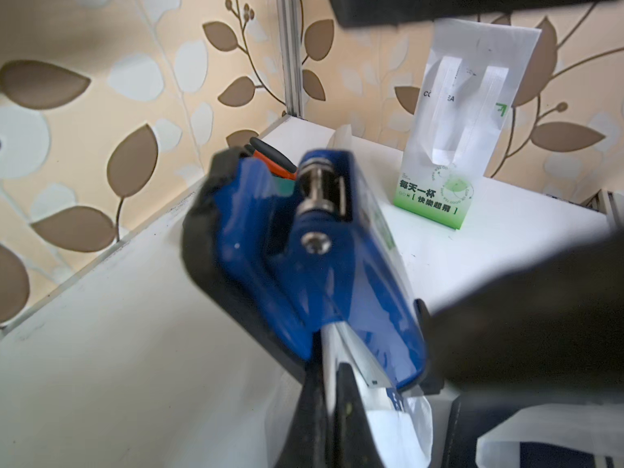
- need width of the green bag at [460, 121]
- 12.0 centimetres
